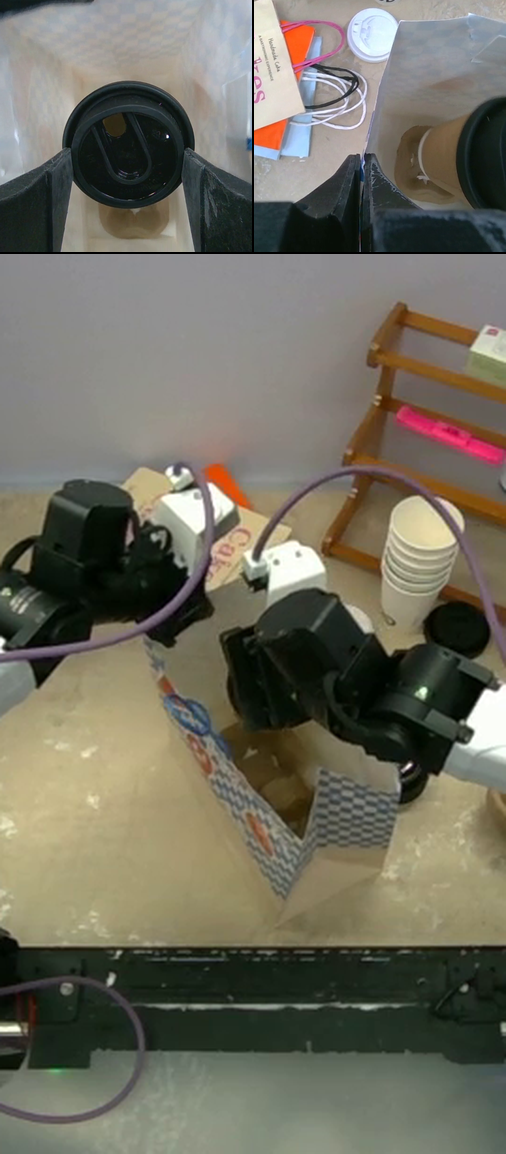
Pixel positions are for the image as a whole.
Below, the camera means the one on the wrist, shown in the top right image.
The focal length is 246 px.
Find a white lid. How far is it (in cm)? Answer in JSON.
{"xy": [372, 34], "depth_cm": 40.0}
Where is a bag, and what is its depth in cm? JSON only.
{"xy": [439, 59], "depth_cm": 19.7}
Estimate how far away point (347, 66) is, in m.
0.42
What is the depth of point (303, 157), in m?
0.39
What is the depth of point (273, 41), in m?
0.39
